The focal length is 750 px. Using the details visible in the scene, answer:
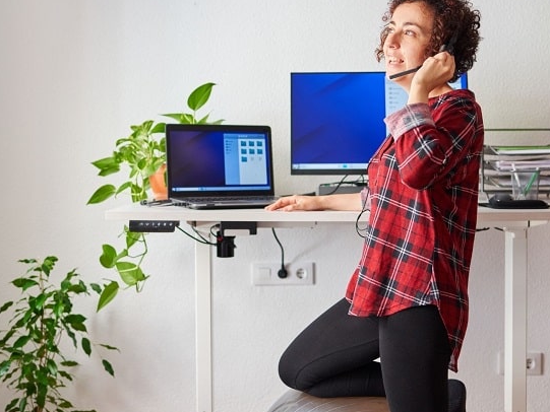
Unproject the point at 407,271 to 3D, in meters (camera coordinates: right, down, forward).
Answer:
(0.25, 0.12, 1.42)

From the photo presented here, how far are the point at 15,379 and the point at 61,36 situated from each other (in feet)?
4.07

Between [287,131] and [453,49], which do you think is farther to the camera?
[287,131]

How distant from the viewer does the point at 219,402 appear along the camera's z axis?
274 cm

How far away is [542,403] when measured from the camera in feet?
9.00

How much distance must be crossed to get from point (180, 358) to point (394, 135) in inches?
63.4

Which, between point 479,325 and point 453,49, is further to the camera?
point 479,325

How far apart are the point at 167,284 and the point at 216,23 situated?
37.6 inches

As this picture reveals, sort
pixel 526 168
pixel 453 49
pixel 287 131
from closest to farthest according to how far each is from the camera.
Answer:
pixel 453 49 < pixel 526 168 < pixel 287 131

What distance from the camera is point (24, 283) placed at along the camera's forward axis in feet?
7.98

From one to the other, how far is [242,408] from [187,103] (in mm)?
1123

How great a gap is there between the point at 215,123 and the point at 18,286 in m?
0.83

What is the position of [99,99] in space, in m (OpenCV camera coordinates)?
(-0.63, -0.38, 2.69)

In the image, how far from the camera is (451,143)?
4.56 ft

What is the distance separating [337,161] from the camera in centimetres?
242

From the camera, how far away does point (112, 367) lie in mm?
2675

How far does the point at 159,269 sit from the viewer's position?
2.73 meters

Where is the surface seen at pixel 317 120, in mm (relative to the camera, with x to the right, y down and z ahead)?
(137, -277, 2419)

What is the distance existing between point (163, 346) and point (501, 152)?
137 cm

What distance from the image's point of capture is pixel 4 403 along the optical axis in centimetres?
273

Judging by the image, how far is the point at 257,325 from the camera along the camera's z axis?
274cm

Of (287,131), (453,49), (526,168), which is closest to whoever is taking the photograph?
(453,49)
